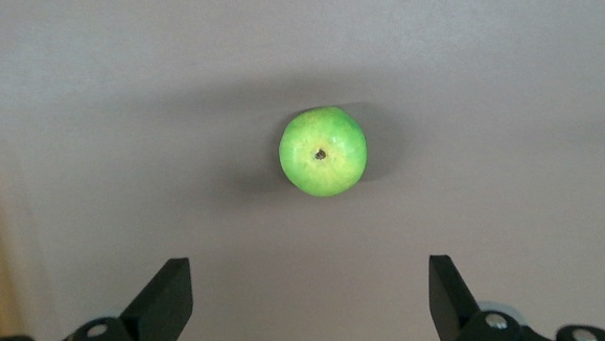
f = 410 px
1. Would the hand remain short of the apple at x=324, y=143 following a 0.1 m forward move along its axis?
Yes.
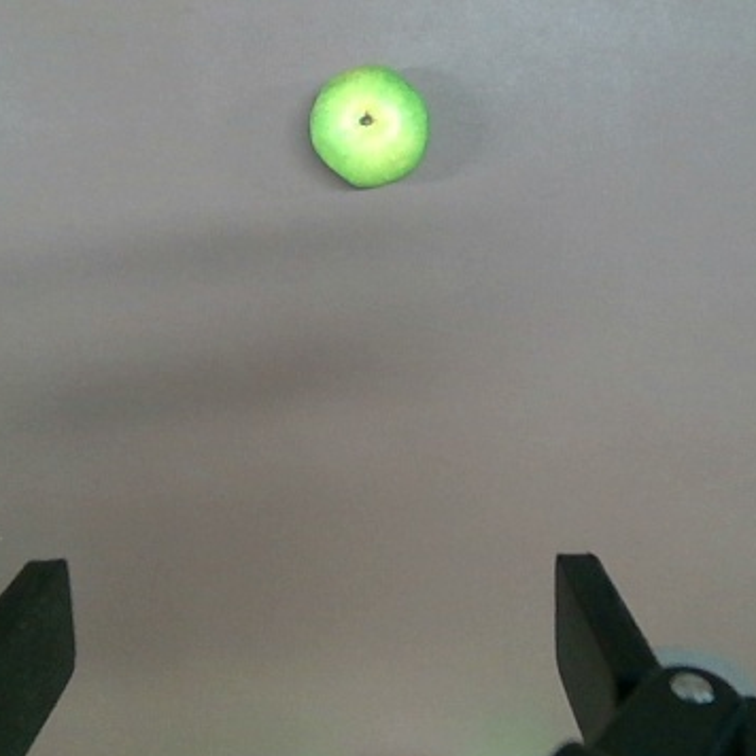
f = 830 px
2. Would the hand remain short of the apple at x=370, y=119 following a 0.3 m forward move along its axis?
Yes.
